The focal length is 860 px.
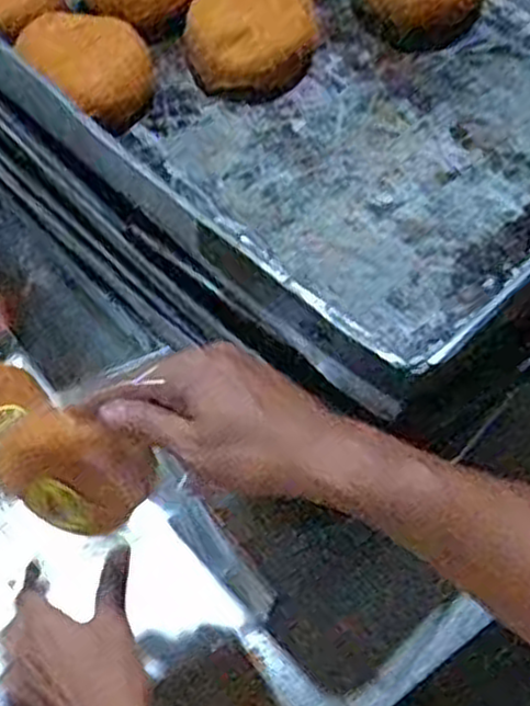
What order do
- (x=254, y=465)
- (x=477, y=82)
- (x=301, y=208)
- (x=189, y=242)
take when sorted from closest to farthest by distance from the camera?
(x=254, y=465) < (x=189, y=242) < (x=301, y=208) < (x=477, y=82)

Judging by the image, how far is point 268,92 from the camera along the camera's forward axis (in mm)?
670

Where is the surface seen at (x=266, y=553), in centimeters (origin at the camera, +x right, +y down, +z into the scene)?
(0.1, 16.7, 69.9)

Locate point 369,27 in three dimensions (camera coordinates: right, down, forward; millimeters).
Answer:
(75, -239, 706)

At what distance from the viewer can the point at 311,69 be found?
68.5 centimetres

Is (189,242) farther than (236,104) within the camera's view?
No

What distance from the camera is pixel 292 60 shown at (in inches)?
26.56

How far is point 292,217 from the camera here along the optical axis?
0.614m

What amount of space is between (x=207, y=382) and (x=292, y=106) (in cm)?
29.7

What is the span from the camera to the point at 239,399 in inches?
17.31

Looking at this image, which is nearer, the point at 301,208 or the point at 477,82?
the point at 301,208

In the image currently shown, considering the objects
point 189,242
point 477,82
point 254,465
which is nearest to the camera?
point 254,465

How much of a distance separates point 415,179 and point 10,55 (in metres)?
0.289

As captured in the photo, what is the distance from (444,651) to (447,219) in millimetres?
328

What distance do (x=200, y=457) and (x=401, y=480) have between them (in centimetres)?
10.3

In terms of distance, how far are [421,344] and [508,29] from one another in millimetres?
294

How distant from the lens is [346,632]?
2.241 ft

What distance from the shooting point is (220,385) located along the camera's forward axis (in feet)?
1.454

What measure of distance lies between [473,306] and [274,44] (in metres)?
0.250

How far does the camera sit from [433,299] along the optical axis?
1.884 ft

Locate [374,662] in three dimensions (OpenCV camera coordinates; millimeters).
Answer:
(89, 250, 673)

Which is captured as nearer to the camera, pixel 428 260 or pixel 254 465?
pixel 254 465

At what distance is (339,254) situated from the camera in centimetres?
59.7
